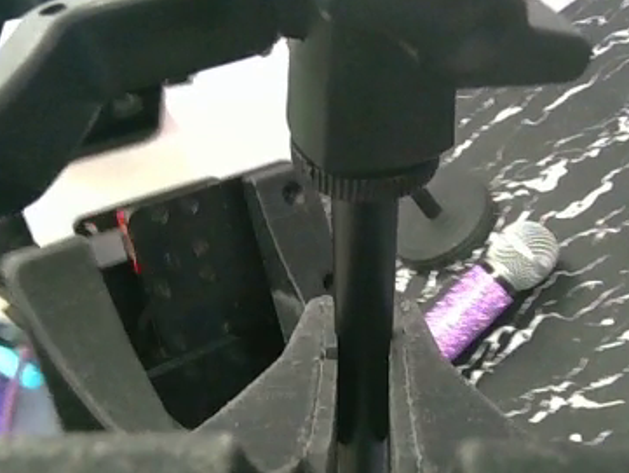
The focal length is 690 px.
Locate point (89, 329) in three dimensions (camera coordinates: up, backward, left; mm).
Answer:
(-24, -187, 59)

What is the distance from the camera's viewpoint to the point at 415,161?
0.326 feet

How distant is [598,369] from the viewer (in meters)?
0.46

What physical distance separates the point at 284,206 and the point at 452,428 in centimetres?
14.5

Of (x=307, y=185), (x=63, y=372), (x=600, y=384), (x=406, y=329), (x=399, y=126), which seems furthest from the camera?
(x=600, y=384)

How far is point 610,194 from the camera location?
1.819 feet

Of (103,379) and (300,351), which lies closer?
(300,351)

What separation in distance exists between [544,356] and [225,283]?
1.138ft

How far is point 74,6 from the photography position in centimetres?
10.2

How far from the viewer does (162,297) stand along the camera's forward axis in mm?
216

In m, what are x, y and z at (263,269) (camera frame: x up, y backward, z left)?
(-0.011, -0.231, 0.016)

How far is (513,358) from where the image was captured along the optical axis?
20.26 inches

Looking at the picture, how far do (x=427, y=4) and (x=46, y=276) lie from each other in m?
0.14

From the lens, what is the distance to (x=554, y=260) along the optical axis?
0.53m

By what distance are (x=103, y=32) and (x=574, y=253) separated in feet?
1.64

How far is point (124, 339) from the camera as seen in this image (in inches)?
7.51

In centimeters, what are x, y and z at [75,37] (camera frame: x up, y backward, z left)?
(2.9, -10.3, 3.5)

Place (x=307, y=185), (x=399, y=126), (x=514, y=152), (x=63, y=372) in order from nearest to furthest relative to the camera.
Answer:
(x=399, y=126)
(x=63, y=372)
(x=307, y=185)
(x=514, y=152)

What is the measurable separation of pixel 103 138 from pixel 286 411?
148 millimetres

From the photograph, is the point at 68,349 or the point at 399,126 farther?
the point at 68,349

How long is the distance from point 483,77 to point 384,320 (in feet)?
0.15

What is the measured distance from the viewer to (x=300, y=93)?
0.10 metres

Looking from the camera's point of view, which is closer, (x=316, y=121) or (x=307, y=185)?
(x=316, y=121)
